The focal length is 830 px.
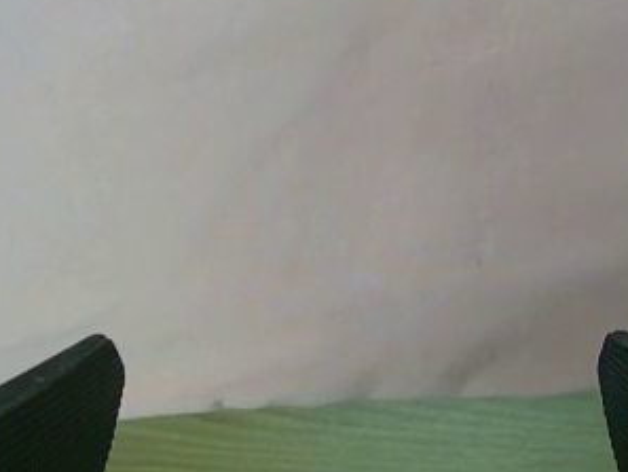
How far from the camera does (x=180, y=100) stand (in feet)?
0.865

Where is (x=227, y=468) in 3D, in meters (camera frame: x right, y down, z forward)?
(-0.028, 0.076, 0.274)

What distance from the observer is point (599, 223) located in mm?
199

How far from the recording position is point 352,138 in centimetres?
23.3

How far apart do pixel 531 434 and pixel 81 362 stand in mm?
129

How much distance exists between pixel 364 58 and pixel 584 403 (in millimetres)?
109

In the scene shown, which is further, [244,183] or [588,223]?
[244,183]

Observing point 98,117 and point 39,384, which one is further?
point 98,117

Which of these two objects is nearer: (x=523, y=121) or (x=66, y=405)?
(x=66, y=405)

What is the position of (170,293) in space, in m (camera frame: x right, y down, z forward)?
(-0.046, 0.019, 0.276)

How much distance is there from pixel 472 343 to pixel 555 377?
0.024 metres

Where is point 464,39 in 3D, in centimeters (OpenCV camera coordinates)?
(3.9, -5.1, 21.2)

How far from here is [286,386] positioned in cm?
25.7

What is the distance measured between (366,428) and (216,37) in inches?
4.91

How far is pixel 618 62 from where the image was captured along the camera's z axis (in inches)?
7.56

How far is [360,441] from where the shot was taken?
0.245 meters

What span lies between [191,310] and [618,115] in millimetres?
147

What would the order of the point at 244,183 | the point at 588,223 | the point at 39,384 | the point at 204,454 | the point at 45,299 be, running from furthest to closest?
1. the point at 45,299
2. the point at 204,454
3. the point at 244,183
4. the point at 588,223
5. the point at 39,384

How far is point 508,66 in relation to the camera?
0.207 metres

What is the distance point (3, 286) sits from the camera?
12.61 inches

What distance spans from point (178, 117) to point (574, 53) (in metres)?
0.125

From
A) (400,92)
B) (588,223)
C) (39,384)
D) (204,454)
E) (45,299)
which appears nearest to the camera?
(39,384)

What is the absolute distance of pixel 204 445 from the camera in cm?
27.8
